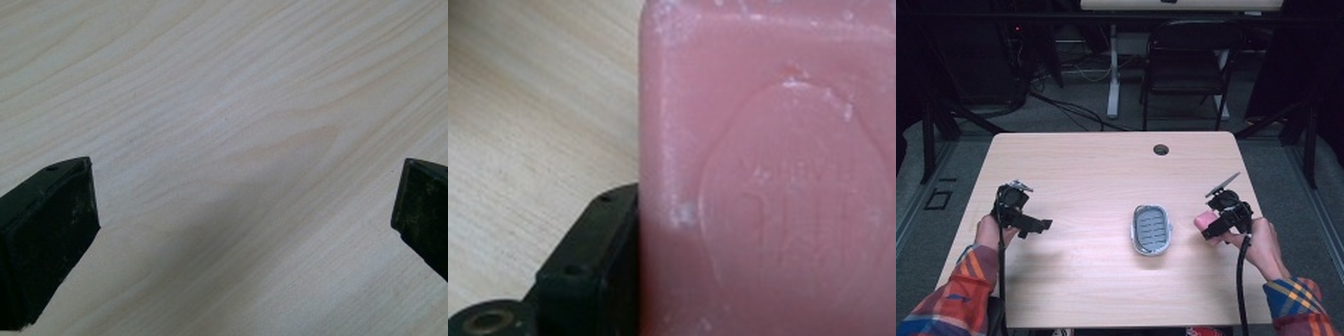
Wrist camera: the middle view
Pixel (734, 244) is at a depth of 8 cm.
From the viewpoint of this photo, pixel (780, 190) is 8 cm away.
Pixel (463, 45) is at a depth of 17 cm.
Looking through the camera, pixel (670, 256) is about 9 cm away.
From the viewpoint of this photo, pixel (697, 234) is 9 cm away.
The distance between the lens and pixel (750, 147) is 8 cm.
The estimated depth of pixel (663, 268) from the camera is 9 cm.
